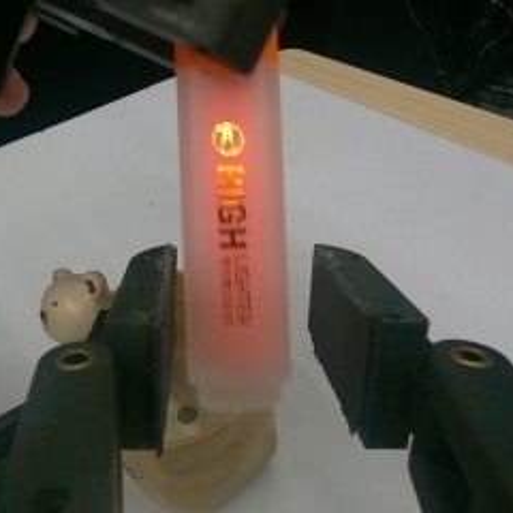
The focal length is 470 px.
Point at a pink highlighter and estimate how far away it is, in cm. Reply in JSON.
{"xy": [229, 120], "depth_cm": 10.2}
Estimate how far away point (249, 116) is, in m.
0.102
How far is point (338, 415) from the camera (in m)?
0.220
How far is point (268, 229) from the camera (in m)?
0.106
